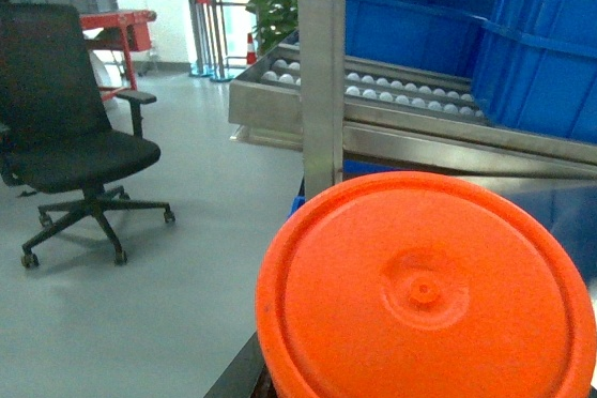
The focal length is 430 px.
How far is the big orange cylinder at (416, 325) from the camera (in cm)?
6.5
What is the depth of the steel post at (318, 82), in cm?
65.5
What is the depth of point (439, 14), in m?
1.067
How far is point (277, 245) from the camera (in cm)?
6.7
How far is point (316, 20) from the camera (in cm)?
59.0
